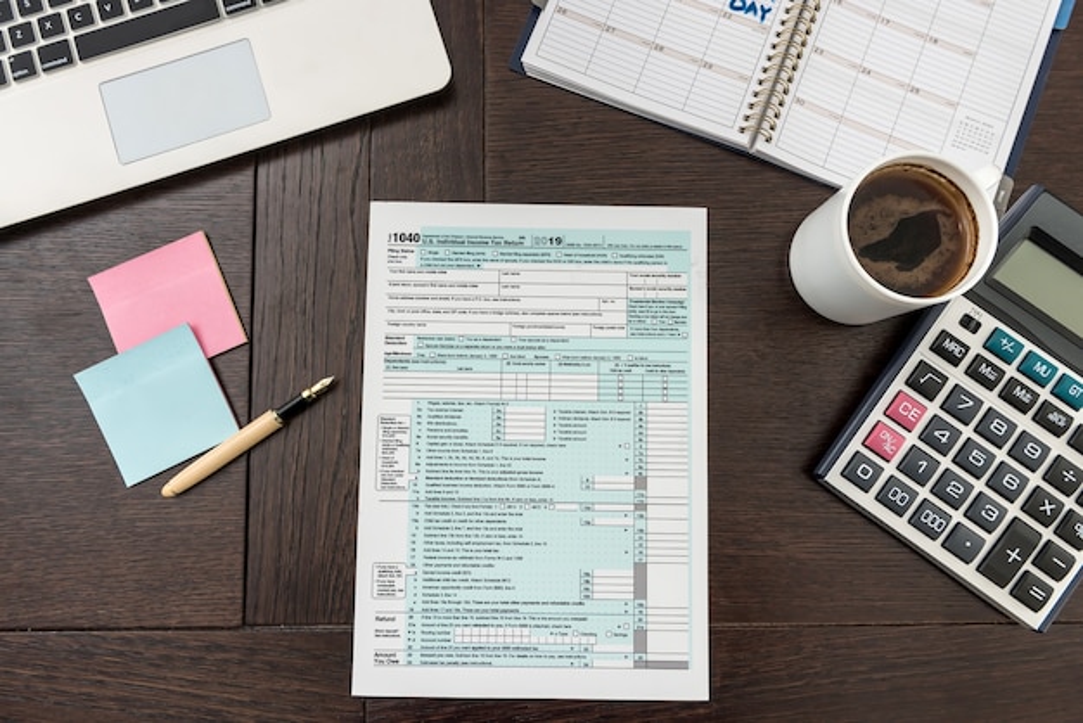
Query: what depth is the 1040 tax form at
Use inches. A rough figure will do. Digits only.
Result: 27
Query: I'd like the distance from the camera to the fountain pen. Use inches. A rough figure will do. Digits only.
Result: 27
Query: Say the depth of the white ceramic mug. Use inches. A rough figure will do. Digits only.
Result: 25
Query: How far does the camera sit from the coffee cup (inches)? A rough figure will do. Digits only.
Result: 26
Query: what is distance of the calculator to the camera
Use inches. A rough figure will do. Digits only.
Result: 26
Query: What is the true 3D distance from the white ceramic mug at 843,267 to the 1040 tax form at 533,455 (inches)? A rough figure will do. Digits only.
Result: 8
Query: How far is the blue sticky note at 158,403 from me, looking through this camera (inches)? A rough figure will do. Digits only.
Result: 27
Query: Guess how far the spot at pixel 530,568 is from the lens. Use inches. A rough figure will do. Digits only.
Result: 27
